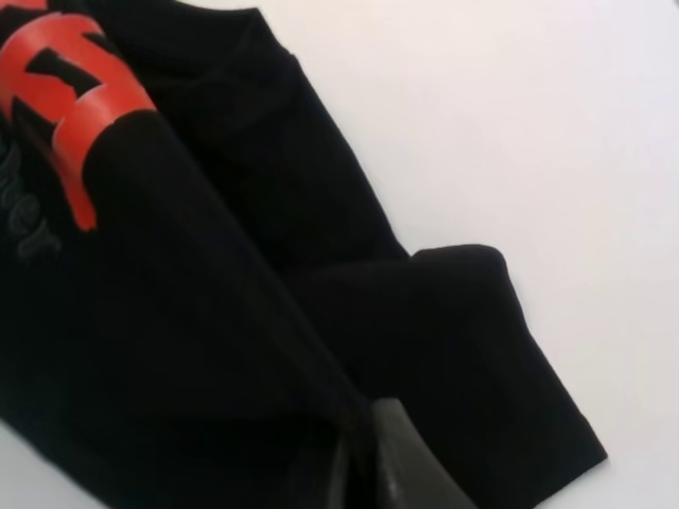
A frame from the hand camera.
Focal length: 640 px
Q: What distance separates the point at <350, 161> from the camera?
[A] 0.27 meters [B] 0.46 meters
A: A
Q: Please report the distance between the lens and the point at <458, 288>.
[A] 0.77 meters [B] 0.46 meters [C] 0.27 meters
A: C
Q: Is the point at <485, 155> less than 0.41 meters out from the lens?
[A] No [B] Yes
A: B
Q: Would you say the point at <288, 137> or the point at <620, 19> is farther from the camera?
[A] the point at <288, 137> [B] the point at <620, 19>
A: B
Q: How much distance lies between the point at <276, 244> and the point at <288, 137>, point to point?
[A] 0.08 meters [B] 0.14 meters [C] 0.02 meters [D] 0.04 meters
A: D
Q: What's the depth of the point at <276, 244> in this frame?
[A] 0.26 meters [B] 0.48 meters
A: A
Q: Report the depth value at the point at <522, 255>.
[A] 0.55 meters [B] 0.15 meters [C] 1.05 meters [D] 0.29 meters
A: D
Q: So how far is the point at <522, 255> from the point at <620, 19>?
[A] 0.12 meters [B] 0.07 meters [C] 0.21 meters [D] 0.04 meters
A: A
